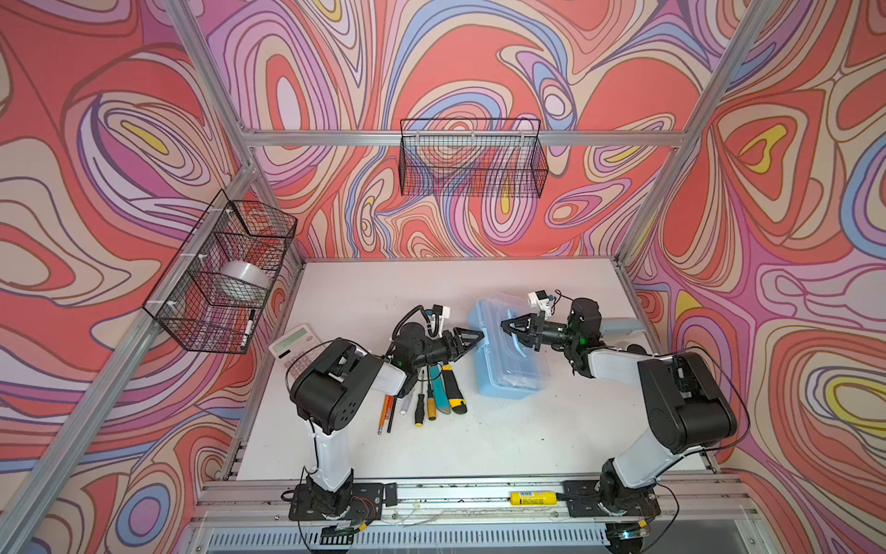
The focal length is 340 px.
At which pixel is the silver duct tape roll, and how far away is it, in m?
(248, 282), 0.714 m
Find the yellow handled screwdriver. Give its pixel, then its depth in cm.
(432, 405), 87.4 cm
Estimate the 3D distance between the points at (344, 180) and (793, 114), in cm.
105.9
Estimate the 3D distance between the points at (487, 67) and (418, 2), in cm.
20.3
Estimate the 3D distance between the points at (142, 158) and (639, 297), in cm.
139.0
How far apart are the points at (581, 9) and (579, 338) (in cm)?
72.8
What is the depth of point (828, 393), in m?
0.597
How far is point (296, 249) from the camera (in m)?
1.223
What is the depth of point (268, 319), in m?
1.074
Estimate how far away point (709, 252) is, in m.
0.860
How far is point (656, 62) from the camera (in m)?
0.813
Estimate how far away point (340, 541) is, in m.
0.727
